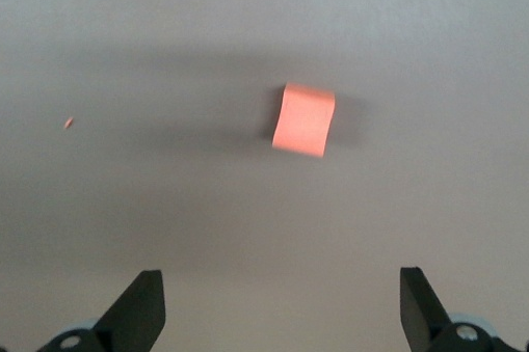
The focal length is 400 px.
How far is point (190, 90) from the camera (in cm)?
50.0
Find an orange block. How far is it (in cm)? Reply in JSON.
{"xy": [308, 107], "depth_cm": 45.1}
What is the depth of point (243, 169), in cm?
52.5
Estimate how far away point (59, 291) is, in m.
0.576
